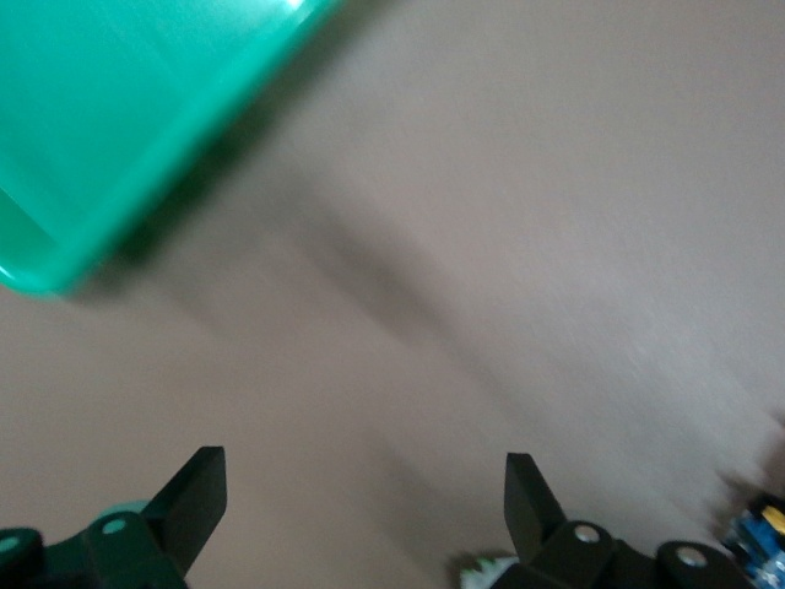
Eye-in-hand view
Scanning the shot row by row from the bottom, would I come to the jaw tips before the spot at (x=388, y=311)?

Yes.

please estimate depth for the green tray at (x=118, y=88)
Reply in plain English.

That's 215mm.

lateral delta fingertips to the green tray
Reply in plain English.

Probably 117mm left.

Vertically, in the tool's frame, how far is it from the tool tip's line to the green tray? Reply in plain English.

Go 154mm up.

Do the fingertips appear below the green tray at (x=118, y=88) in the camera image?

Yes.

